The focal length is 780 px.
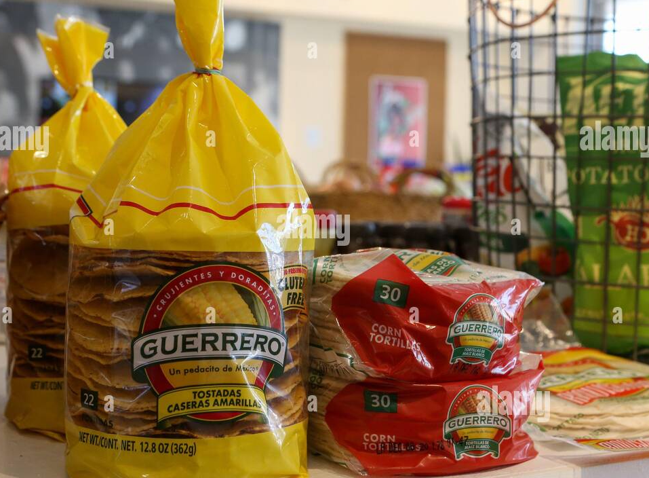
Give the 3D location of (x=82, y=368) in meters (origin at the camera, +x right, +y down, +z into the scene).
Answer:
(-0.17, 0.09, 0.54)

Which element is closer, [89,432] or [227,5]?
[89,432]

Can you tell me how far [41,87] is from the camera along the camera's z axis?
485cm

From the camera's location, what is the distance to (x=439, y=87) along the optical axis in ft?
20.0

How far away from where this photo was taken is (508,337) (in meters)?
0.59

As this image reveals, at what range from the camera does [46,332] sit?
66 centimetres

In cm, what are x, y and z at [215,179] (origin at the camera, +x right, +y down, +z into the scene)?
(-8, -4, 55)

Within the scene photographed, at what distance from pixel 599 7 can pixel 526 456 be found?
615 centimetres

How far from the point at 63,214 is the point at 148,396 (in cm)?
22

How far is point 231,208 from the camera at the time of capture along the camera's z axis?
20.9 inches

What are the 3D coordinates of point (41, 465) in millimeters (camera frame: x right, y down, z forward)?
(-223, 178, 606)

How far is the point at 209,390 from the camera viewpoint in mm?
518

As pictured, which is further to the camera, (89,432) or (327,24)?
(327,24)

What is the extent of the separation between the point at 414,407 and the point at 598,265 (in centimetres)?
43

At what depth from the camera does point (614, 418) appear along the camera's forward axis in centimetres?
69

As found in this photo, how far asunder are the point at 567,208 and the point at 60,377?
0.58 m

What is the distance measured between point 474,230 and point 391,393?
18.5 inches

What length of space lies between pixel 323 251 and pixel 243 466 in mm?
576

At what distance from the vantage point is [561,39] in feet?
17.9

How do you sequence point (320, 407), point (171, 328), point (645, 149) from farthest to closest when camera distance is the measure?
point (645, 149)
point (320, 407)
point (171, 328)

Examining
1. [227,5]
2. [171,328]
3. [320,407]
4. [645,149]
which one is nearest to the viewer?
[171,328]

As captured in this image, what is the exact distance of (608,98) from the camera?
0.91m

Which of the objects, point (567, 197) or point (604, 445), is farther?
point (567, 197)
